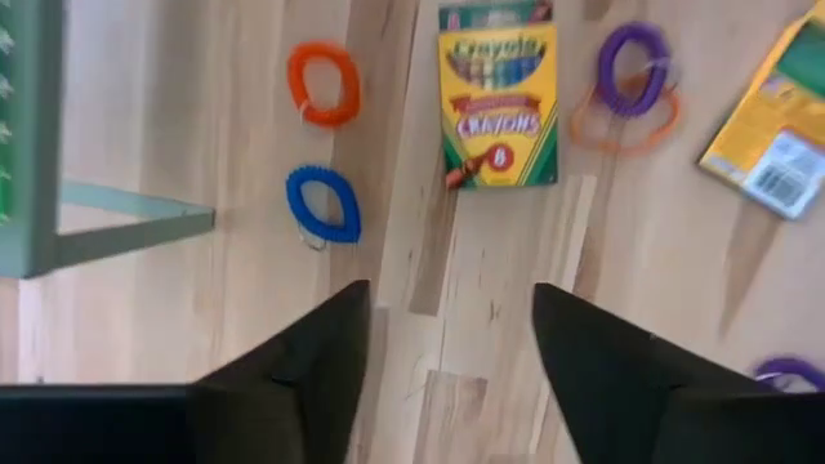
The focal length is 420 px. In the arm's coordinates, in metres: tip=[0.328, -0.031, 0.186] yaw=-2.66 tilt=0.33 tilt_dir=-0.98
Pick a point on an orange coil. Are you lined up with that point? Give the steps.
Orange coil: at (313, 50)
Where the gripper would land: (441, 258)
Gap right in the image ≈ -0.080 m
Gap up in the image ≈ 0.134 m
Image right, in the arm's axes = (cos(yaw), sin(yaw)) = (cos(-2.66), sin(-2.66)) = (-0.886, -0.463)
Image up, in the arm's axes = (-sin(yaw), cos(yaw)) = (0.463, -0.886)
Move = gap right × image right + gap up × image up = -0.080 × (-0.886, -0.463) + 0.134 × (0.463, -0.886) = (0.133, -0.082) m
Goal = tip + move = (0.328, -0.031) + (0.133, -0.082) = (0.461, -0.113) m
Length of the move = √(0.133² + (-0.082)²) = 0.156 m
Lined up (within 0.02 m)? 0.156 ≥ 0.02, so no
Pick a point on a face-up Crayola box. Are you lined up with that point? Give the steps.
Face-up Crayola box: at (496, 58)
Where the gripper would land: (441, 258)
Gap right in the image ≈ 0.034 m
Gap up in the image ≈ 0.124 m
Image right, in the arm's axes = (cos(yaw), sin(yaw)) = (cos(-2.66), sin(-2.66)) = (-0.886, -0.463)
Image up, in the arm's axes = (-sin(yaw), cos(yaw)) = (0.463, -0.886)
Move = gap right × image right + gap up × image up = 0.034 × (-0.886, -0.463) + 0.124 × (0.463, -0.886) = (0.027, -0.126) m
Goal = tip + move = (0.328, -0.031) + (0.027, -0.126) = (0.355, -0.157) m
Length of the move = √(0.027² + (-0.126)²) = 0.129 m
Lined up (within 0.02 m)? 0.129 ≥ 0.02, so no
